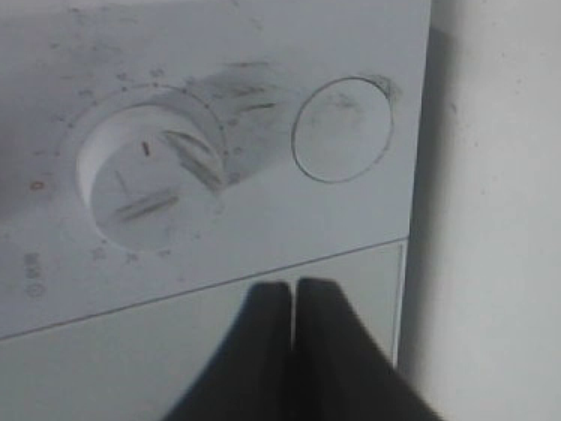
### Of the spot at (254, 277) and the spot at (126, 39), which is a longer way from the camera?
spot at (254, 277)

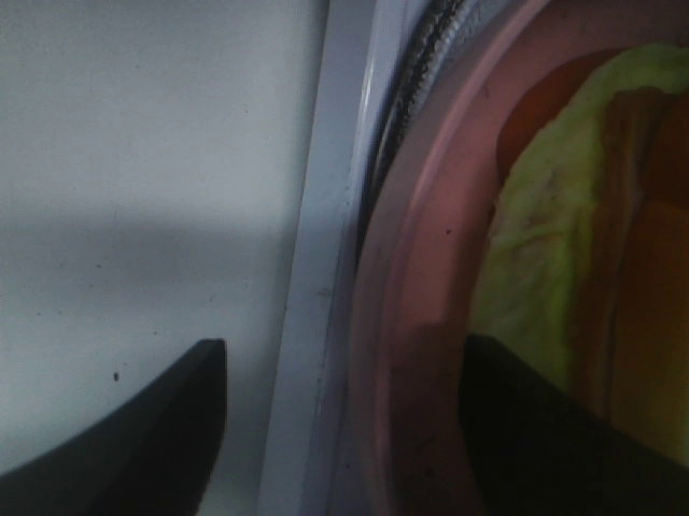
### Of the spot at (239, 140) and the spot at (11, 170), which is a longer way from the camera?
spot at (239, 140)

